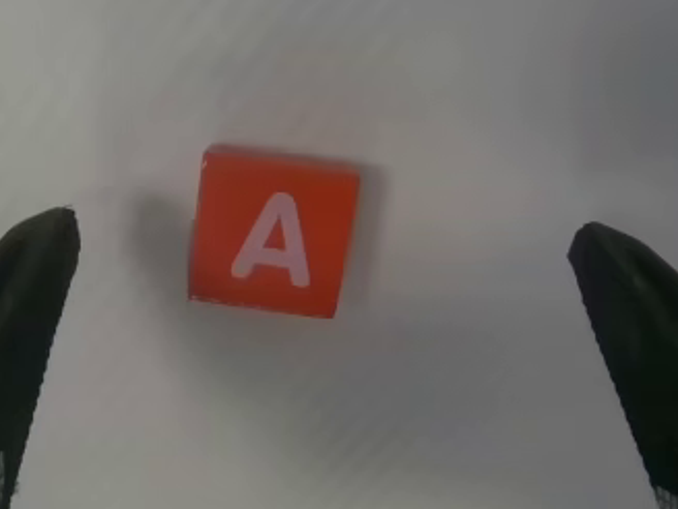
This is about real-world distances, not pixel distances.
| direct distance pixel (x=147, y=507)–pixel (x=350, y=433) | 0.053m |
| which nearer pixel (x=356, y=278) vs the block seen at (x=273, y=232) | the block seen at (x=273, y=232) |
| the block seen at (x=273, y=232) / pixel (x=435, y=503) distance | 0.083m |
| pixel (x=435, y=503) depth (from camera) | 0.166m |
